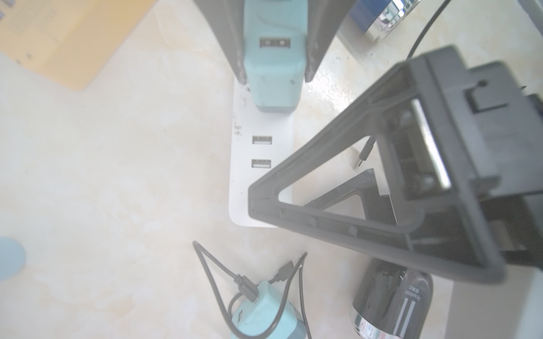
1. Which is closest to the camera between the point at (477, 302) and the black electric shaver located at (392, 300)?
the black electric shaver located at (392, 300)
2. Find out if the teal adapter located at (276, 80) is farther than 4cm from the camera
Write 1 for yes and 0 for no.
1
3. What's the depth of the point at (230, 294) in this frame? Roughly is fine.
about 16cm
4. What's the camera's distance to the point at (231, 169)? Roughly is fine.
about 12cm
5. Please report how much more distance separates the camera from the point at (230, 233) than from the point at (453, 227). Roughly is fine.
about 10cm
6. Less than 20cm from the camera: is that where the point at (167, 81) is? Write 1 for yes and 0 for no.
1
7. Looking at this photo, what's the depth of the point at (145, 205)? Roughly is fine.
about 15cm
